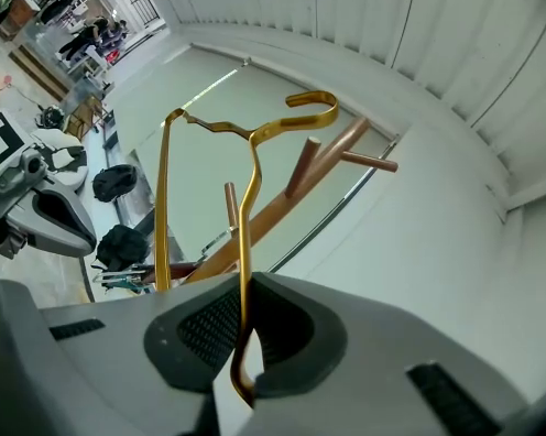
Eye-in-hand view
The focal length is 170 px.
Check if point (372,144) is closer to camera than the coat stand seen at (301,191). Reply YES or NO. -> NO.
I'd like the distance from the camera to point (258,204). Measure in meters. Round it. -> About 1.05 meters.
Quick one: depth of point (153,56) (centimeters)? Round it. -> About 159 centimeters.
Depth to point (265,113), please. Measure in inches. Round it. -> About 47 inches.
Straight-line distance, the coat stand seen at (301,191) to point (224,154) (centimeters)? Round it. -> About 107 centimeters.
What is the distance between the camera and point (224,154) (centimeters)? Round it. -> About 114 centimeters.
